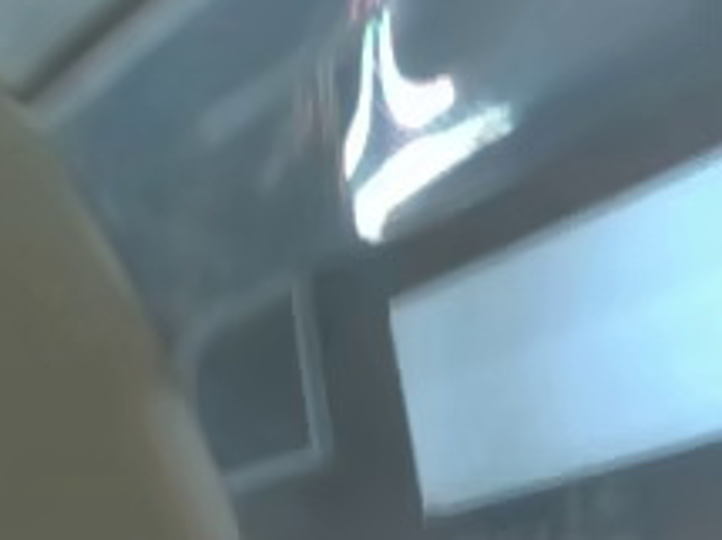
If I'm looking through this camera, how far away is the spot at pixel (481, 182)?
35.2 centimeters
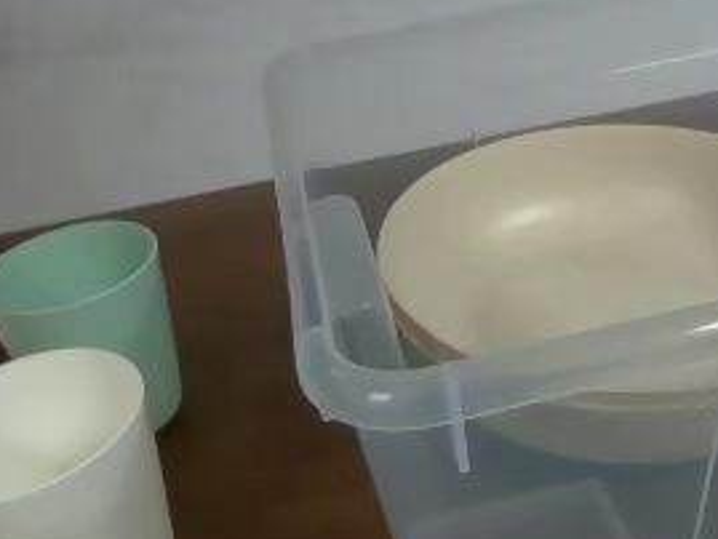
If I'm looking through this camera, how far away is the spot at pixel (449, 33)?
40.4 centimeters
